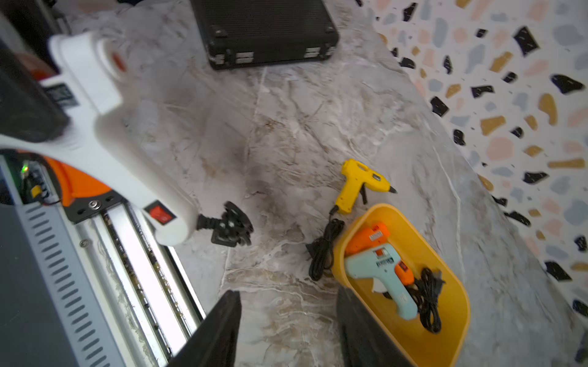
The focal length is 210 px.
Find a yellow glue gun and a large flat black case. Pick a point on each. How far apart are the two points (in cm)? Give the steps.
Yellow glue gun: at (356, 184), depth ≈ 41.1 cm
Large flat black case: at (264, 28), depth ≈ 41.6 cm
Difference in the image plane ≈ 34.7 cm
Depth difference = 41.6 - 41.1 = 0.5 cm
Straight-line distance = √(difference in the image plane² + depth difference²) = √(34.7² + 0.5²) = 34.7 cm
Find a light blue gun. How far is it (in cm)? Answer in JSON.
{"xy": [385, 270], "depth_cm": 34.3}
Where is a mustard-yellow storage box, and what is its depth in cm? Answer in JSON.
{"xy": [446, 343], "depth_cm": 34.4}
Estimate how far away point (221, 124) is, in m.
0.394
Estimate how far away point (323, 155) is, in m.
0.438
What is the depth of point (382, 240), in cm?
38.7
